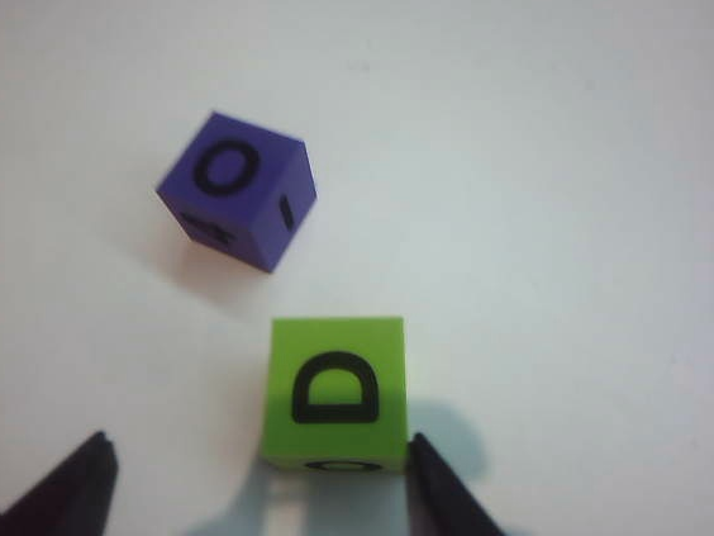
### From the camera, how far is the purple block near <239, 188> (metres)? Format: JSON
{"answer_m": 0.257}

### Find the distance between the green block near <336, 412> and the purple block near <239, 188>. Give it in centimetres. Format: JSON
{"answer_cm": 10.7}

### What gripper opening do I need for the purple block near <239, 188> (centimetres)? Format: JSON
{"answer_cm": 6.7}

